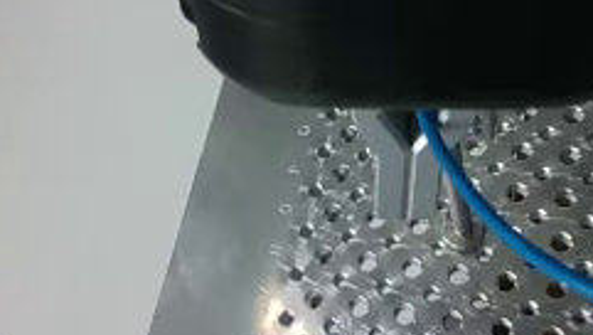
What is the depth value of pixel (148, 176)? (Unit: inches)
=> 15in
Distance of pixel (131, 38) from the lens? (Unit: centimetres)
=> 42cm
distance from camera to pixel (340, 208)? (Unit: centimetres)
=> 34cm
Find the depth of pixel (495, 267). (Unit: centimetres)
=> 31cm
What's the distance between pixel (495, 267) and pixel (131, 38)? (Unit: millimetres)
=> 236mm
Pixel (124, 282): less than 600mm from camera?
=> yes
